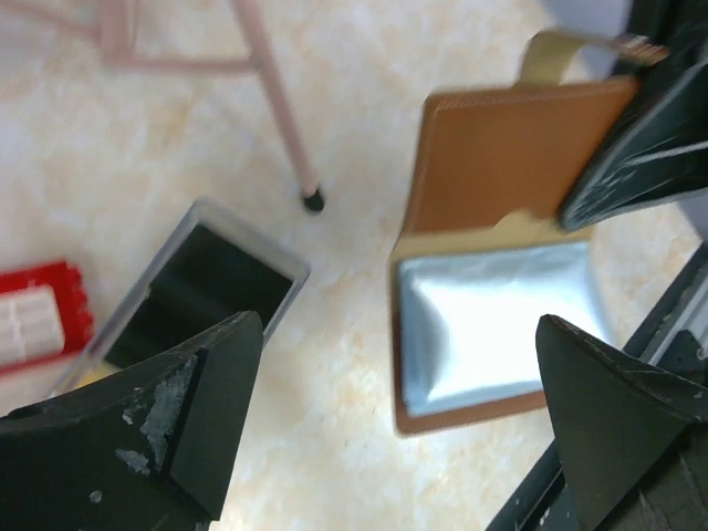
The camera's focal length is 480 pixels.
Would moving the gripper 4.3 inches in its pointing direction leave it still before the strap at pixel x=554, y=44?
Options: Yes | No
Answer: No
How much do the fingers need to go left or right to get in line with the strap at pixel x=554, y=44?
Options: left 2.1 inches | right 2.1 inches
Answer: right 2.1 inches
